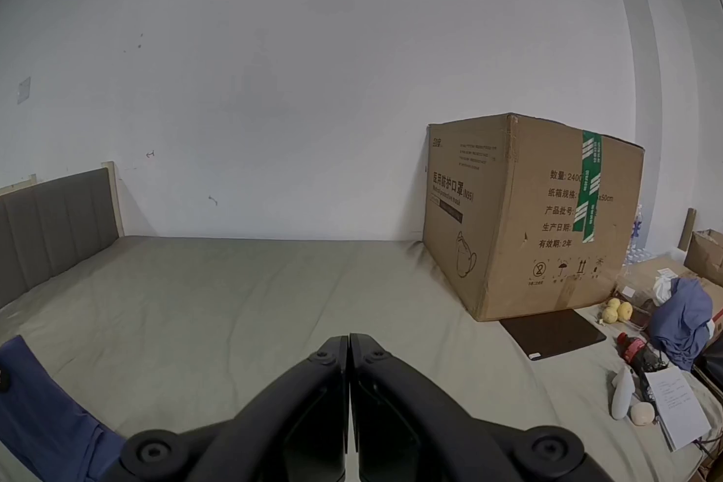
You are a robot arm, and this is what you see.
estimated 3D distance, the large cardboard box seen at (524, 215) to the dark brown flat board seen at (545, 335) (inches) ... 11.9
